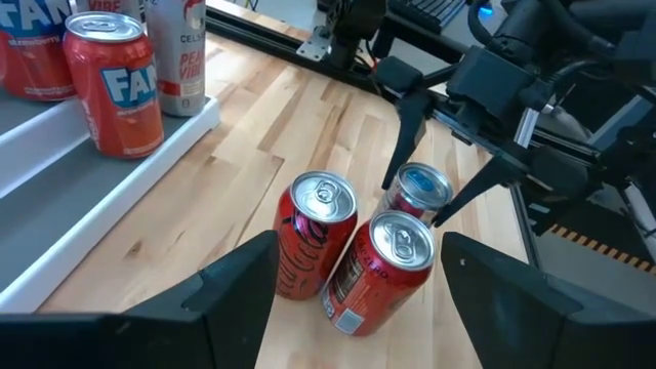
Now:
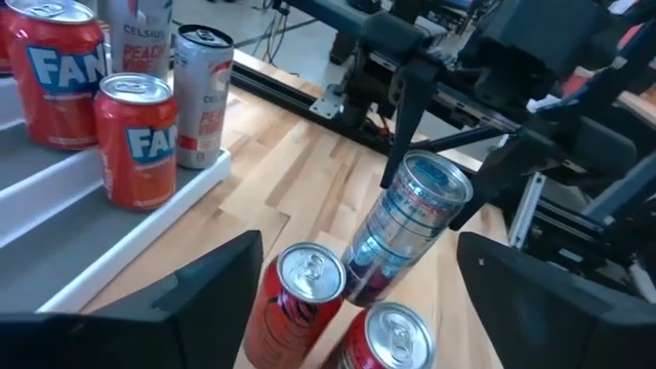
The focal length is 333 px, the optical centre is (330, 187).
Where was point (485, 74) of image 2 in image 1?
moved
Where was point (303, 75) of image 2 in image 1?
[290, 22]
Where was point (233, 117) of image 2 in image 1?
[216, 66]
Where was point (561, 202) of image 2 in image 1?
[558, 131]
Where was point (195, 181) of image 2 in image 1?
[184, 129]
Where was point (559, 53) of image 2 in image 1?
moved
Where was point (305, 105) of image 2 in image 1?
[292, 48]
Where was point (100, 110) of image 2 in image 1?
[72, 53]
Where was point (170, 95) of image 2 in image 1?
[142, 33]
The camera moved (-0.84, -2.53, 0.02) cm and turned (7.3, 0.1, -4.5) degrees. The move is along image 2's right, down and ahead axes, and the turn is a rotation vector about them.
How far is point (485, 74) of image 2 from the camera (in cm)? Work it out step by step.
In image 1: it moved, so can't triangulate
Depth by eye ~ 21.2 cm
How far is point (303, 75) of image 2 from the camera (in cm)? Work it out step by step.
In image 1: (290, 22)
Lens distortion: small
Without the rotation = (290, 22) rotated by (-7.3, -0.1, 4.5) degrees = (302, 69)
Shift in y = 69 - 75 = -6 px, too small to triangulate
Depth by eye ~ 311.3 cm
